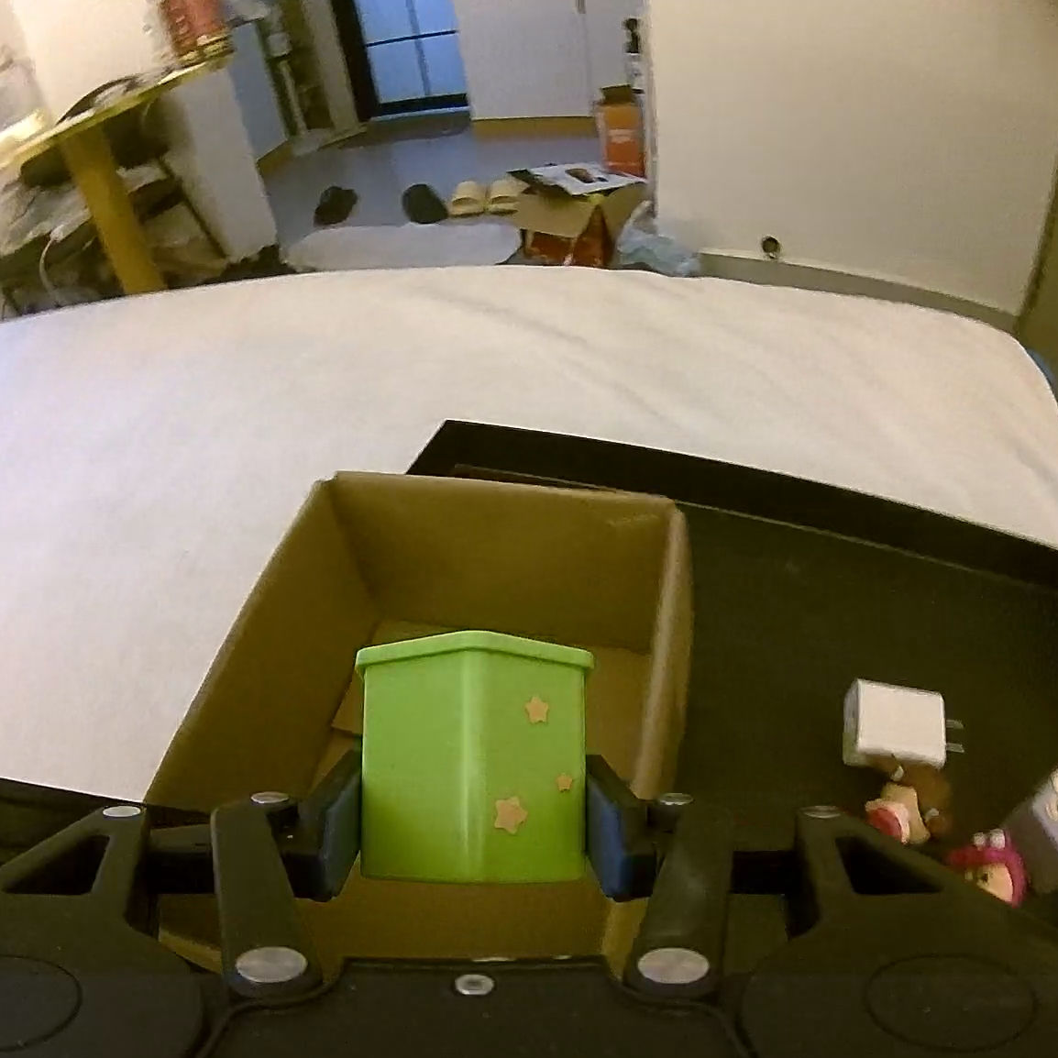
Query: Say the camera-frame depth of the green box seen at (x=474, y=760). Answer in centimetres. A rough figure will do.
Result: Approx. 11 centimetres.
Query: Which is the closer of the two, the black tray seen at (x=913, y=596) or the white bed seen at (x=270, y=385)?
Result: The black tray.
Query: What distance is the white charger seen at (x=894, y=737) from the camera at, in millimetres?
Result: Approx. 256 millimetres.
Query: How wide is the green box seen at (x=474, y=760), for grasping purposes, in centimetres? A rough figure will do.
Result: Approx. 4 centimetres.
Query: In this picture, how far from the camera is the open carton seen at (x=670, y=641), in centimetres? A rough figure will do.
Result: Approx. 22 centimetres.
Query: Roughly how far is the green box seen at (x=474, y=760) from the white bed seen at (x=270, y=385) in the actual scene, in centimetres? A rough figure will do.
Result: Approx. 49 centimetres.
